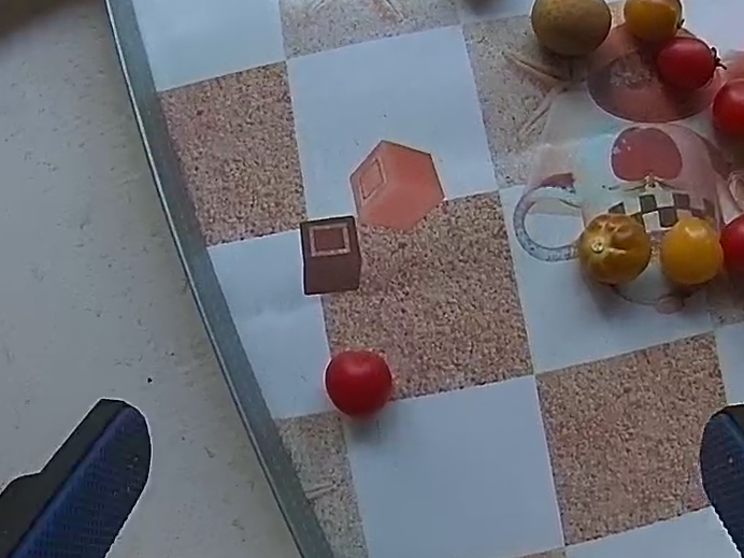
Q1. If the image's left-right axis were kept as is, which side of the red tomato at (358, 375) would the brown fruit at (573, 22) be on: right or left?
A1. right

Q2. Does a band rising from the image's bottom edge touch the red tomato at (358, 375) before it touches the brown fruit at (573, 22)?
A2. yes

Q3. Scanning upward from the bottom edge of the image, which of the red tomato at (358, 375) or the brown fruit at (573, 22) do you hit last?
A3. the brown fruit

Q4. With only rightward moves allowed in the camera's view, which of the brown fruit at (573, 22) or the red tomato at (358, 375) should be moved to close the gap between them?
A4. the red tomato

